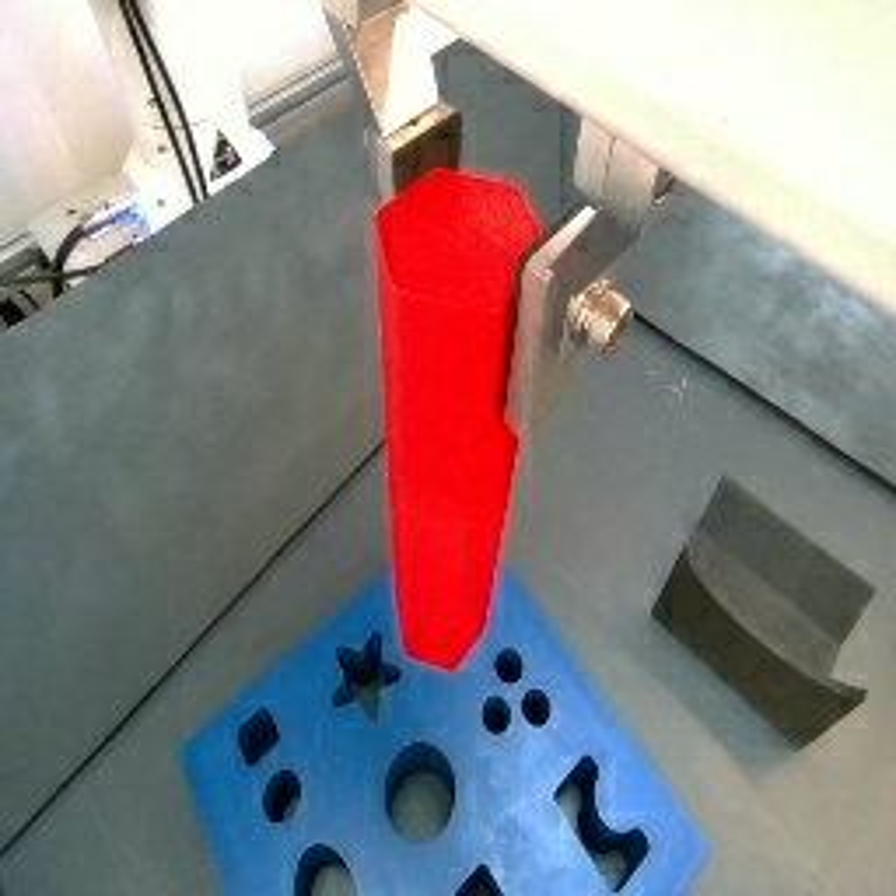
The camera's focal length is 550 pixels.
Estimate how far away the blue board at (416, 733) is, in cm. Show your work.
Physical size ≈ 26.7 cm
Edges: (201, 733), (624, 733)
Size in pixels = 624 - 201 = 423 px
Distance = focal length × physical size / size in pixels = 550 × 26.7 / 423 = 34.7 cm
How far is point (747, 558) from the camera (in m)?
0.447
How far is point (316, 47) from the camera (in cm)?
95.8
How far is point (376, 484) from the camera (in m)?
0.498
